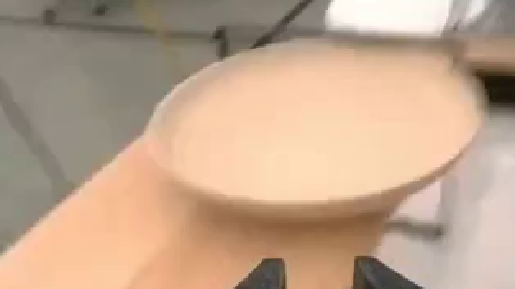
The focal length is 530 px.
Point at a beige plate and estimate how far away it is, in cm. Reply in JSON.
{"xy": [314, 127], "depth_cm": 35.8}
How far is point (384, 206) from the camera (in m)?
0.28
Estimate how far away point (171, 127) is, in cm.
34.5
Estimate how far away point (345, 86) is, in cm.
37.8
